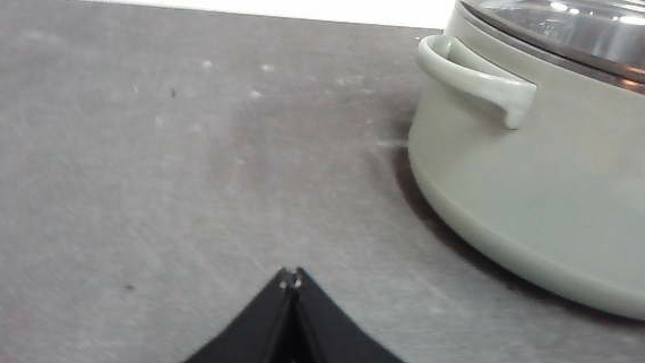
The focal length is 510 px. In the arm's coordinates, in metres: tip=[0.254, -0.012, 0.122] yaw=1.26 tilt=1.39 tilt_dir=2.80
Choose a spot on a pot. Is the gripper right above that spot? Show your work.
Pot: pixel (543, 181)
Where the gripper would land: below the picture
Error right in the picture ≈ 0.133 m
Error up in the picture ≈ 0.123 m
Picture right, in the arm's axes = (cos(yaw), sin(yaw)) = (cos(1.26), sin(1.26)) = (0.306, 0.952)
Picture up, in the arm's axes = (-sin(yaw), cos(yaw)) = (-0.952, 0.306)
Move = error right × picture right + error up × picture up = 0.133 × (0.306, 0.952) + 0.123 × (-0.952, 0.306) = (-0.076, 0.164) m
Target = tip + move = (0.254, -0.012) + (-0.076, 0.164) = (0.178, 0.152) m
Length of the move = √((-0.076)² + 0.164²) = 0.181 m
Lined up (within 0.02 m)? 0.181 ≥ 0.02, so no
